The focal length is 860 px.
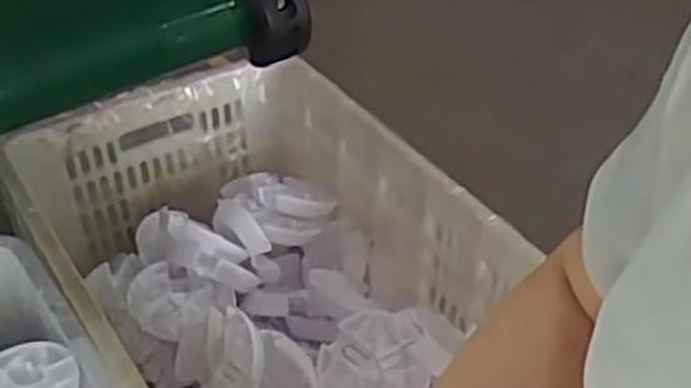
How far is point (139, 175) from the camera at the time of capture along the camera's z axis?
99.2 centimetres

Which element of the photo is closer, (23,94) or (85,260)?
(23,94)

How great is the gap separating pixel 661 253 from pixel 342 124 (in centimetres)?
68.4

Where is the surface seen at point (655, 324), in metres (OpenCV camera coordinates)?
(0.095, 0.040, 0.261)

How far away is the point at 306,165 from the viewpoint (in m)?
1.04

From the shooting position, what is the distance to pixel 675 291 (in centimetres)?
26.1

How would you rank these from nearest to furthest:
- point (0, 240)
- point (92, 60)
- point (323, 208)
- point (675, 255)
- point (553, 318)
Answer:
point (675, 255) → point (553, 318) → point (92, 60) → point (0, 240) → point (323, 208)

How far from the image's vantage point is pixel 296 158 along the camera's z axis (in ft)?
3.38

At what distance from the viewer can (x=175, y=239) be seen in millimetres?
872

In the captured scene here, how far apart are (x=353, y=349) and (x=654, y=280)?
0.54 m

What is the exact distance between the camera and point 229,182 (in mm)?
1046

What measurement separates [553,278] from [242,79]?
0.63 meters

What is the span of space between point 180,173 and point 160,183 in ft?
0.09

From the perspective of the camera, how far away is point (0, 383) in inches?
26.68

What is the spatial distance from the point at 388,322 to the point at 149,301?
23.7 centimetres

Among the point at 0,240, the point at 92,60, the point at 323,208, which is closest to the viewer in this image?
the point at 92,60

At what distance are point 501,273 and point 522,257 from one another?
2.9 centimetres

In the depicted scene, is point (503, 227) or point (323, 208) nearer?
point (503, 227)

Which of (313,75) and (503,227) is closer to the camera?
(503,227)

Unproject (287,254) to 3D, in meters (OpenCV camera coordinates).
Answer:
(-0.067, 0.070, 0.990)

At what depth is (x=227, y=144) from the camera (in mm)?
1028

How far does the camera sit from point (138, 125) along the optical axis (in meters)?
0.96

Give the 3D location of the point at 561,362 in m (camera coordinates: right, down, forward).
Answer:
(0.103, 0.081, 0.406)
